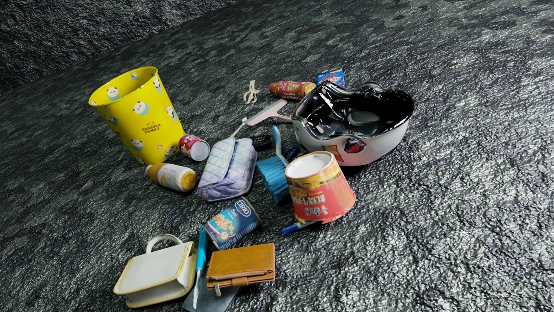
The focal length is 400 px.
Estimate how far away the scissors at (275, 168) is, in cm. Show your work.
Edges: (256, 166), (299, 147)
True size across the line of sight ≈ 12.3 cm
Size in the image = √((299 − 256)² + (166 − 147)²) = 47 px
Depth = focal length × true size ÷ size in the image = 400 × 12.3 ÷ 47 = 104.7 cm
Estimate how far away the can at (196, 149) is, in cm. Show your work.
Edges: (180, 138), (208, 155)
True size across the line of sight ≈ 10.2 cm
Size in the image = √((208 − 180)² + (155 − 138)²) = 33 px
Depth = focal length × true size ÷ size in the image = 400 × 10.2 ÷ 33 = 123.6 cm
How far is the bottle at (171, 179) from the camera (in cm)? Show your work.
Edges: (145, 169), (196, 182)
True size across the line of sight ≈ 15.0 cm
Size in the image = √((196 − 145)² + (182 − 169)²) = 53 px
Depth = focal length × true size ÷ size in the image = 400 × 15.0 ÷ 53 = 113.2 cm
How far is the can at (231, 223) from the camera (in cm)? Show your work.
Edges: (211, 239), (254, 208)
True size across the line of sight ≈ 11.6 cm
Size in the image = √((254 − 211)² + (239 − 208)²) = 53 px
Depth = focal length × true size ÷ size in the image = 400 × 11.6 ÷ 53 = 87.5 cm
